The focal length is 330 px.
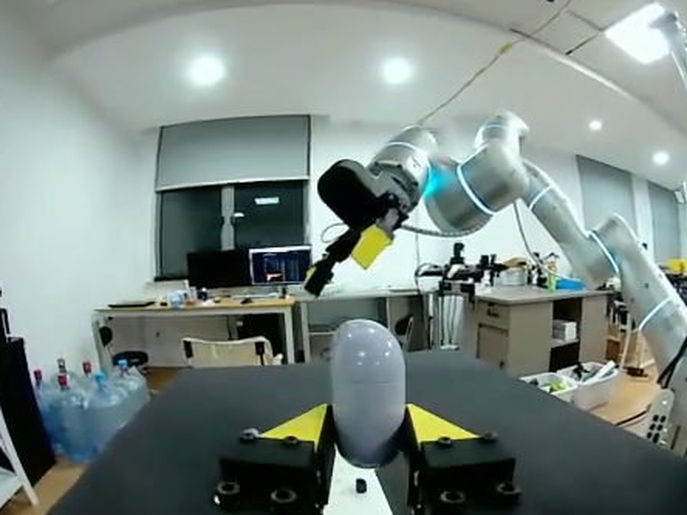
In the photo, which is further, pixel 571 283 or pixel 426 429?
pixel 571 283

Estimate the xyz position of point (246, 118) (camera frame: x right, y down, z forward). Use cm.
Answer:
(-99.6, -142.9, 302.0)

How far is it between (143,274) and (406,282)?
8.497ft

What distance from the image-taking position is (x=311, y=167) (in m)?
3.055

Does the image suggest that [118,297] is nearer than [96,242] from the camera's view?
No

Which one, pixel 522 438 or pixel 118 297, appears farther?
pixel 118 297

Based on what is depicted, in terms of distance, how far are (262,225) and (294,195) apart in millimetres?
422

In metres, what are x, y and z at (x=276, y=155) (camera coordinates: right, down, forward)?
(-0.665, -1.006, 3.052)

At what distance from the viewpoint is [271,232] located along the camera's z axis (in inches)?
121.41

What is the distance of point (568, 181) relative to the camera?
3.466 meters

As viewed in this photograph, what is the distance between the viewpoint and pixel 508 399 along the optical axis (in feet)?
1.421

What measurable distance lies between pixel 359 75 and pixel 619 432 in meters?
2.716

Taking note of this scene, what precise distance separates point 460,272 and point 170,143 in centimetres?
301.1

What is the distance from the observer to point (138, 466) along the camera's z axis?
0.891 ft

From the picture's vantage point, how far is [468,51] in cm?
191.5

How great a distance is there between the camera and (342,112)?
3028 millimetres

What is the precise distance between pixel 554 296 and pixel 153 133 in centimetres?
386.4

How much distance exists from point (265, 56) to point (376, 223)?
231.0cm

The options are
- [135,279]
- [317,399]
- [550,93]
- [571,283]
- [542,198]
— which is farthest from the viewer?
[135,279]

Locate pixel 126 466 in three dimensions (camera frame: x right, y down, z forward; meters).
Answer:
(-0.269, 0.240, 0.265)

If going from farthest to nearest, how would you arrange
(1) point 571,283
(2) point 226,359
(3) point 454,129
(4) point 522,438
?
1. (3) point 454,129
2. (1) point 571,283
3. (2) point 226,359
4. (4) point 522,438

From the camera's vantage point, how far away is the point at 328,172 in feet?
1.305

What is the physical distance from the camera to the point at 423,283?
9.204ft
